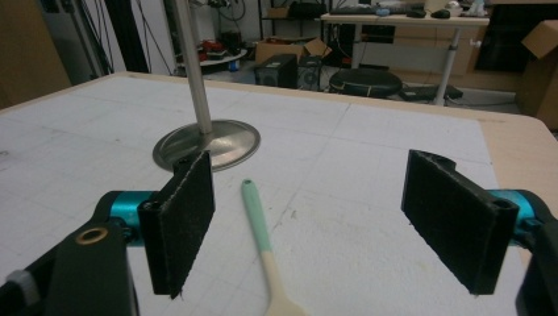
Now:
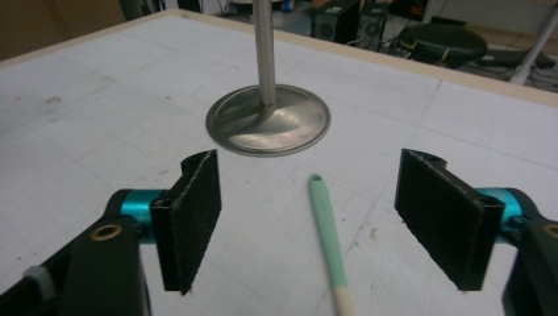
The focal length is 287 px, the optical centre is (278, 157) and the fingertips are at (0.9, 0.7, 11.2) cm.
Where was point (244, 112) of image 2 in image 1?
[186, 142]
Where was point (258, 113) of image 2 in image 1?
[199, 142]
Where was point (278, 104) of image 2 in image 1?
[216, 133]
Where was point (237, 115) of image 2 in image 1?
[181, 145]
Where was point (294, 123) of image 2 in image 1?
[229, 145]
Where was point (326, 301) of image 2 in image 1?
[256, 265]
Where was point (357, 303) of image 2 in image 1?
[280, 262]
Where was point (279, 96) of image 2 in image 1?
[217, 127]
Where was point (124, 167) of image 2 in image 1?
[76, 197]
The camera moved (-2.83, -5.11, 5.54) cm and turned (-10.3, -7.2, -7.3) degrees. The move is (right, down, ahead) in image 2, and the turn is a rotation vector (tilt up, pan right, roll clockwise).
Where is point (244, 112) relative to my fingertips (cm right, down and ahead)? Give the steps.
Same point in image 1: (186, 142)
Lens distortion: small
With the camera's turn undone = (186, 142) rotated by (10.3, 7.2, 7.3) degrees = (228, 81)
Shift in y = 81 − 112 = -31 px
Pixels from centre = 81 − 157 = -76 px
Depth = (focal length × move down − pixels from centre × move ahead) / shift = (287 × (-5.11) − (-76) × 5.54) / (-31) = (-1466.57 − (-421.04)) / (-31) = -1045.53 / (-31) = 33.7 cm
Right of the camera = (x − centre x) × depth / focal length = (244 − 278) × 33.7 / 287 = -4.0 cm
Down from the camera = (y − centre y) × depth / focal length = (112 − 157) × 33.7 / 287 = -5.3 cm
From the fingertips = (right, down, depth) − fingertips = (-4.0, -5.3, 33.7) − (0.9, 0.7, 11.2) = (-4.9, -6.0, 22.5) cm
If I closed now, would that point be between the fingertips? no
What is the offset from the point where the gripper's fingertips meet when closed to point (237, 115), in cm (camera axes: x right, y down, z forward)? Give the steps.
Same point in image 1: (181, 145)
Lens distortion: small
With the camera's turn undone = (181, 145) rotated by (10.3, 7.2, 7.3) degrees = (223, 84)
Shift in y = 84 − 115 = -31 px
Pixels from centre = 84 − 157 = -73 px
Depth = (focal length × move down − pixels from centre × move ahead) / shift = (287 × (-5.11) − (-73) × 5.54) / (-31) = (-1466.57 − (-404.42)) / (-31) = -1062.15 / (-31) = 34.3 cm
Right of the camera = (x − centre x) × depth / focal length = (237 − 278) × 34.3 / 287 = -4.9 cm
Down from the camera = (y − centre y) × depth / focal length = (115 − 157) × 34.3 / 287 = -5.0 cm
From the fingertips = (right, down, depth) − fingertips = (-4.9, -5.0, 34.3) − (0.9, 0.7, 11.2) = (-5.8, -5.7, 23.1) cm
If I closed now, would that point be between the fingertips? no
